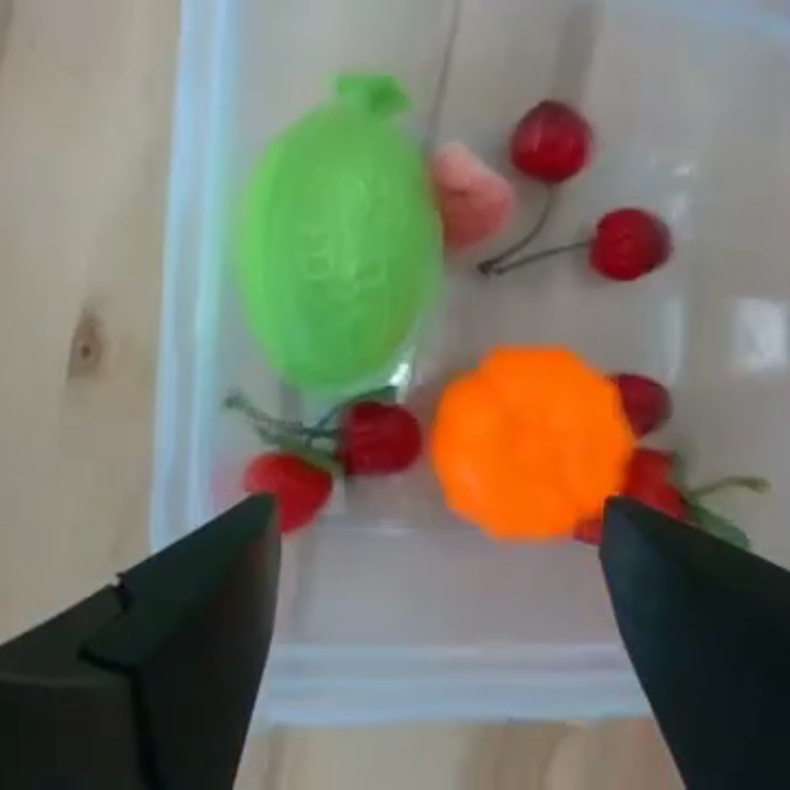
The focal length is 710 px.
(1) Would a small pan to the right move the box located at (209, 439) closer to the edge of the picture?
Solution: yes
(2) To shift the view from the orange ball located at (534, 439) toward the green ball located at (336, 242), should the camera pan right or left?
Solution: left
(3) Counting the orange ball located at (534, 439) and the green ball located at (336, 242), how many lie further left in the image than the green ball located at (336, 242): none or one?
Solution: none
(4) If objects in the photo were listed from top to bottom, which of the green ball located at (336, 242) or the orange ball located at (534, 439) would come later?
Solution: the orange ball
